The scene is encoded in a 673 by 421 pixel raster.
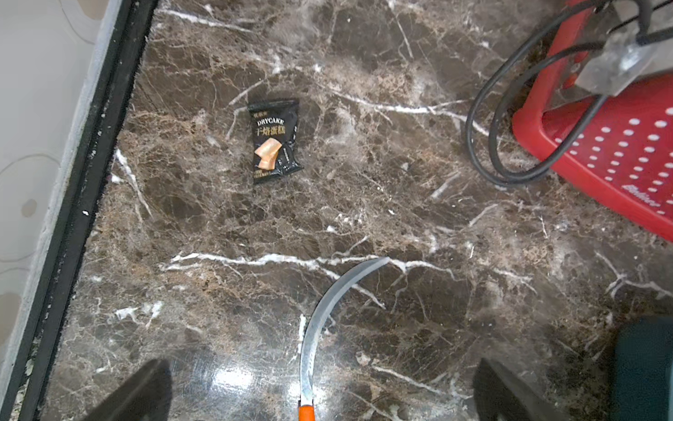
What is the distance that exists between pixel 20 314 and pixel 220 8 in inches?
14.77

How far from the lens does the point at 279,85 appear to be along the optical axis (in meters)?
0.324

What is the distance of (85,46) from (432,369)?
0.501 m

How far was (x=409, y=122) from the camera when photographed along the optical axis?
1.143ft

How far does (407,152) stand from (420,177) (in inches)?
1.21

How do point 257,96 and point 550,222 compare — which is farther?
point 550,222

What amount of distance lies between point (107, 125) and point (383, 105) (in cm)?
30.2

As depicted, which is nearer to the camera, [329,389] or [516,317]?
[329,389]

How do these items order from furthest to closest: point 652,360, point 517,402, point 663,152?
point 652,360, point 663,152, point 517,402

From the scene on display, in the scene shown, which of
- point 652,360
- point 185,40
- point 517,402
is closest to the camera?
point 517,402

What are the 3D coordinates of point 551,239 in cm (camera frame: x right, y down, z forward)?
(25.3, 3.2, 37.6)

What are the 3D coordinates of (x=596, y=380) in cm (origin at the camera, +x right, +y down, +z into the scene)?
(30.9, 18.8, 38.7)

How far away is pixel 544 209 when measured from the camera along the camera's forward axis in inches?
14.74

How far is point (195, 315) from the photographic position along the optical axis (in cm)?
31.2

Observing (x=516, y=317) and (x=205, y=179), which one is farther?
(x=516, y=317)

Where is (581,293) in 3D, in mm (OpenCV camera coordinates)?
(291, 92, 383)

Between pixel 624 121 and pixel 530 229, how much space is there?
142 millimetres

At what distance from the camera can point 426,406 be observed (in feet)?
1.149

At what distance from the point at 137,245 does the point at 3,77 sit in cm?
16.8

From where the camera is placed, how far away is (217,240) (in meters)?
0.315

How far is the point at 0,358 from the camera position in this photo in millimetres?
314

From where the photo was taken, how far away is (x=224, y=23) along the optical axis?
12.41 inches

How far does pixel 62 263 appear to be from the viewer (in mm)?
315
